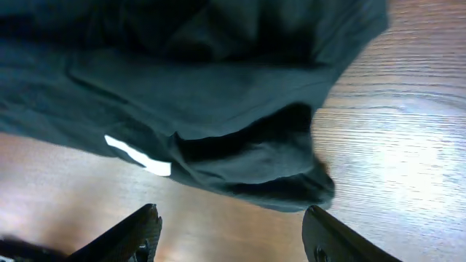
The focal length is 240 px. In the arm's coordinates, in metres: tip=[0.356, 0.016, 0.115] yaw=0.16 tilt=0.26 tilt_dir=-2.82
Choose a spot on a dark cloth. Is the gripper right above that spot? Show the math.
Dark cloth: at (198, 78)
Where the gripper would land: (261, 128)
Offset right in the image: about -0.036 m
Offset up in the image: about 0.039 m
Image right, in the arm's axes = (cos(yaw), sin(yaw)) = (cos(0.16), sin(0.16)) = (0.987, 0.159)
Image up, in the arm's axes = (-sin(yaw), cos(yaw)) = (-0.159, 0.987)
Move = offset right * image right + offset up * image up = -0.036 * (0.987, 0.159) + 0.039 * (-0.159, 0.987) = (-0.042, 0.033) m
New position = tip + move = (0.356, 0.016) + (-0.042, 0.033) = (0.314, 0.049) m
Distance to move = sqrt((-0.042)^2 + 0.033^2) = 0.053 m
Lined up (within 0.02 m)? 0.053 >= 0.02, so no
